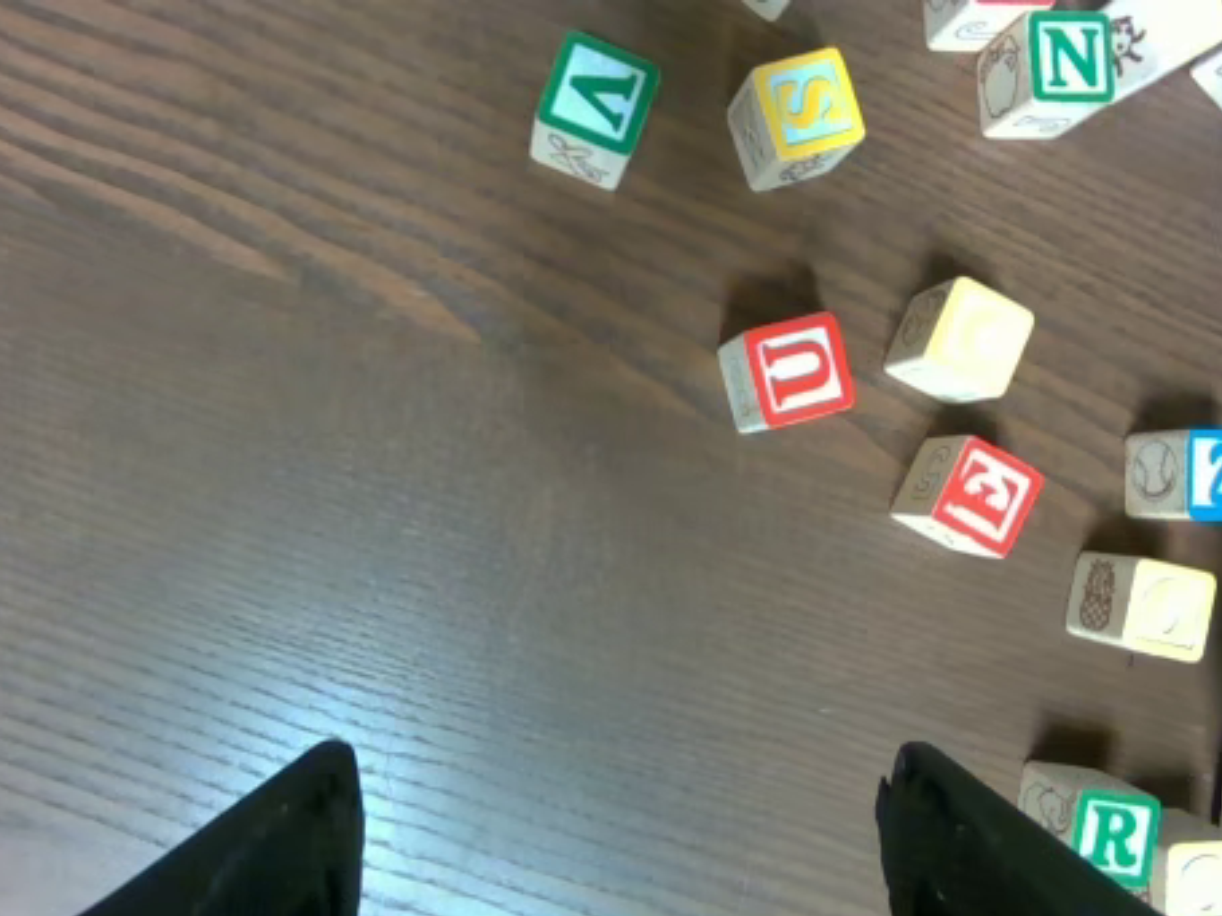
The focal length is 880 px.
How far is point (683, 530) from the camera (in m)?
0.29
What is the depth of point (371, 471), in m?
0.28
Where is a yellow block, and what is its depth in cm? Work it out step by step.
Pixel: (804, 84)
Edges: (795, 56), (823, 151)
Size in the image = √((823 − 795)² + (151 − 56)²) = 99 px
Physical size ≈ 3.0 cm
Distance = focal length × physical size ÷ size in the image = 880 × 3.0 ÷ 99 = 26.7 cm
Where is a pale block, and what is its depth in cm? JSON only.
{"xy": [1048, 76], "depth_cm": 27.6}
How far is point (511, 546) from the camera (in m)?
0.28
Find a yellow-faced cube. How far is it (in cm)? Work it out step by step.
Pixel: (965, 331)
Edges: (934, 395), (987, 289)
Size in the image = √((987 − 934)² + (395 − 289)²) = 119 px
Physical size ≈ 3.6 cm
Distance = focal length × physical size ÷ size in the image = 880 × 3.6 ÷ 119 = 26.6 cm
